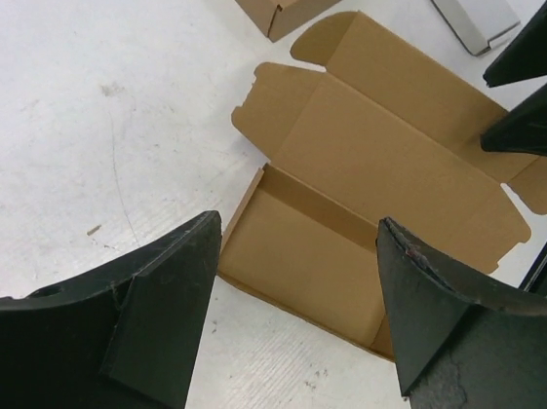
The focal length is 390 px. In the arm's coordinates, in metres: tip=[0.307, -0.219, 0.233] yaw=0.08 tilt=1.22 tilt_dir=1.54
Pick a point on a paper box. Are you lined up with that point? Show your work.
Paper box: at (369, 138)
Spot straight below the gripper: (235, 269)
Gap right in the picture ~ 0.087 m
Gap up in the picture ~ 0.097 m
Picture right, in the arm's axes = (cos(yaw), sin(yaw)) = (cos(0.08), sin(0.08)) = (0.997, 0.080)
Picture up, in the arm's axes = (-sin(yaw), cos(yaw)) = (-0.080, 0.997)
Move = gap right * picture right + gap up * picture up = 0.087 * (0.997, 0.080) + 0.097 * (-0.080, 0.997) = (0.079, 0.104) m
Goal = tip + move = (0.307, -0.219) + (0.079, 0.104) = (0.386, -0.115) m
Distance to move = sqrt(0.079**2 + 0.104**2) = 0.131 m
Lined up (within 0.02 m)? 0.131 >= 0.02, so no
